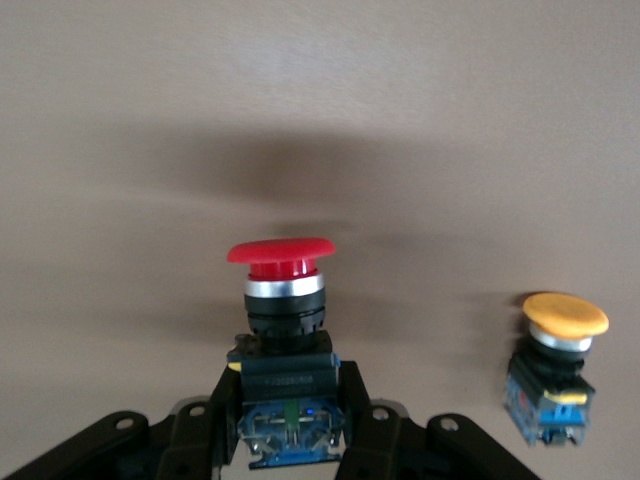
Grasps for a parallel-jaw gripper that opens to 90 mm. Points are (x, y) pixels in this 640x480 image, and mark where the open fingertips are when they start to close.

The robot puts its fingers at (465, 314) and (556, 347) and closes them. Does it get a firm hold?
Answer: No

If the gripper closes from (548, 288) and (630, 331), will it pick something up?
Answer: No

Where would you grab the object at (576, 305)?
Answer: [[485, 366], [594, 372]]

